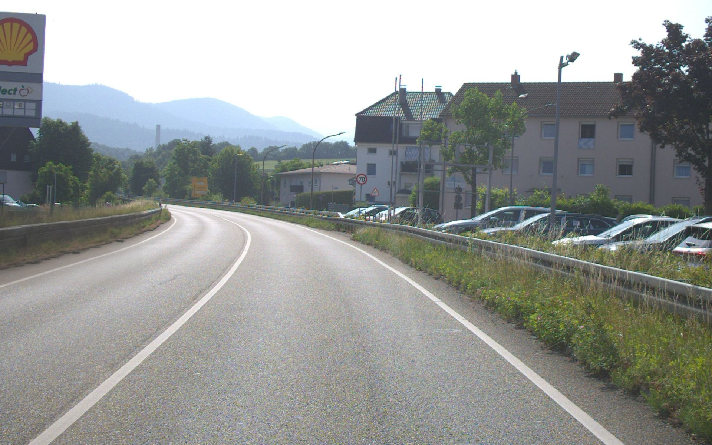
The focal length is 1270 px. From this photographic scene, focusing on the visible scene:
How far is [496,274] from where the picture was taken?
20.4 m

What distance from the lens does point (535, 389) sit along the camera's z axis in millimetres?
10532

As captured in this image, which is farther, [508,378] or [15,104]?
[15,104]

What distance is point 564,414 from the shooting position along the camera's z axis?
9232 millimetres

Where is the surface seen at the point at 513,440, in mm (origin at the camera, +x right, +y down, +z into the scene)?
(1050, 1455, 8370)

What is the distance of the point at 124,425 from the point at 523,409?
2953mm

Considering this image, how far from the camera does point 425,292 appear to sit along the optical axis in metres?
21.2

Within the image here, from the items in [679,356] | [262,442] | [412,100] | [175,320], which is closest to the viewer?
[262,442]

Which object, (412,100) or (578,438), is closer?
(578,438)

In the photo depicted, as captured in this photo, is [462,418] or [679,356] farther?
[679,356]

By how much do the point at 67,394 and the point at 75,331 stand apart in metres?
4.90

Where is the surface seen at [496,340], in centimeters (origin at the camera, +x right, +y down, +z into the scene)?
(159, 136, 1414)

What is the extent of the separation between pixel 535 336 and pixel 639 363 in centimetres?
395

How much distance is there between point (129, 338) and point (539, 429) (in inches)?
261

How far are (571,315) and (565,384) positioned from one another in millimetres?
2663

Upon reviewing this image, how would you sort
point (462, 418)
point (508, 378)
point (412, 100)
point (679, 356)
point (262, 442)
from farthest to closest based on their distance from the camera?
point (412, 100) → point (508, 378) → point (679, 356) → point (462, 418) → point (262, 442)

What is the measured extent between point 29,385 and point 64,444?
2.59 m

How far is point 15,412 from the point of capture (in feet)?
29.7

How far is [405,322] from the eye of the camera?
52.8 feet

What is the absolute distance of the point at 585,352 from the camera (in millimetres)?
11732

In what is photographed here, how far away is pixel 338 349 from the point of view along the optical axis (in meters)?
13.0

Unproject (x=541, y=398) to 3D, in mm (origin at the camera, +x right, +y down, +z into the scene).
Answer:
(1478, 1418, 10023)

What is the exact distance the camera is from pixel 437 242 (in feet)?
108
